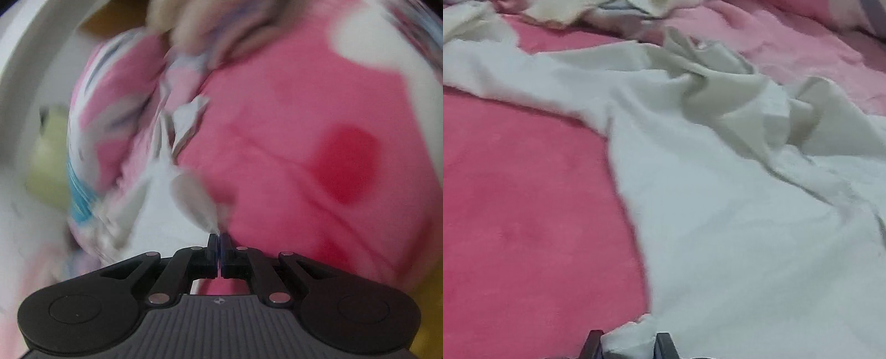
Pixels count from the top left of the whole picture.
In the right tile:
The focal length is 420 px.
Is the surface at column 500, row 176 set back farther from the camera than the button-front shirt at column 767, row 213? Write 1 for yes and 0 for no. Answer: 0
So how far away from us is the surface at column 533, row 62 in this picture? Answer: 386 mm
What is the depth value of the surface at column 667, row 282? Answer: 197 mm
